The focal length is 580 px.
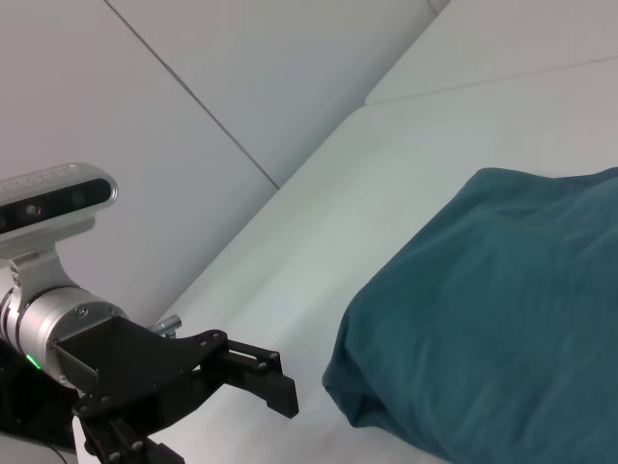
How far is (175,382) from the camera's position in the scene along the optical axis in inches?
12.14

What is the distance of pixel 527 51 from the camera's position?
60.7 cm

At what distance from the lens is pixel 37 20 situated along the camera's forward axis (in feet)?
2.343

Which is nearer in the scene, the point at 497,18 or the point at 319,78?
the point at 497,18

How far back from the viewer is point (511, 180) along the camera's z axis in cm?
43.1

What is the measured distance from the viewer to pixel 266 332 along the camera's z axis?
1.860 ft

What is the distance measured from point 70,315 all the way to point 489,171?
315 mm

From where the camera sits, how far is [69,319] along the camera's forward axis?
36.7cm

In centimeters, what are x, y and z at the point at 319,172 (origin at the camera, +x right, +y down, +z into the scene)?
(0.6, -8.3, 78.3)

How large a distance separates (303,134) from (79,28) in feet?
1.115

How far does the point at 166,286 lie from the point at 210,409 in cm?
35.1

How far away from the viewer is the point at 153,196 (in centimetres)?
82.0

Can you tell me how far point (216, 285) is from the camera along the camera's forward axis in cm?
75.6

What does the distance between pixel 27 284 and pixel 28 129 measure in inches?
16.38

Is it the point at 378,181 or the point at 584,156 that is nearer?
the point at 584,156

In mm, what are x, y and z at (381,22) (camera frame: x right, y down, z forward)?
(106, -333, 924)

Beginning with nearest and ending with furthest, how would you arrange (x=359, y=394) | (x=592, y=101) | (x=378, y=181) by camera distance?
1. (x=359, y=394)
2. (x=592, y=101)
3. (x=378, y=181)
